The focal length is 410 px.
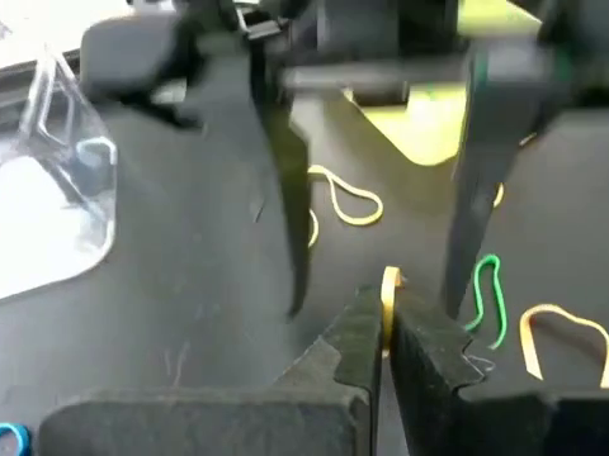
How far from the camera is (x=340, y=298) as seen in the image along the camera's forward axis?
25.9cm

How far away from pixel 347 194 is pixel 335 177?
1.8cm

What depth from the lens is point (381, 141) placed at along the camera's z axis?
1.080ft

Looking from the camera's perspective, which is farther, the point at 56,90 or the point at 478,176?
the point at 56,90

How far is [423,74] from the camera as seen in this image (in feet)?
0.43

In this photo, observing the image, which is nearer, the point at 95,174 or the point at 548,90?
the point at 548,90

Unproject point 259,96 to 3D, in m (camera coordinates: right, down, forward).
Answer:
(-0.014, -0.041, 0.131)

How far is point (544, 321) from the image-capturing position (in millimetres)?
226

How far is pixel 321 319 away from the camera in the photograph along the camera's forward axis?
253mm

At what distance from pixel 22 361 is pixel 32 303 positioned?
0.138ft

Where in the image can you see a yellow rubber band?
(390, 294)

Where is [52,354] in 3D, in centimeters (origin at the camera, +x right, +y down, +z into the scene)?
(-15.8, 8.0, 27.5)

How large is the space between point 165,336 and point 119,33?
0.610 feet

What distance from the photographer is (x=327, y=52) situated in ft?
0.43

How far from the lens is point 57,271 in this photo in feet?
1.01

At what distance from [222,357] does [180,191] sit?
144 millimetres

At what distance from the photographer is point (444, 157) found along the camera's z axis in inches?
11.93
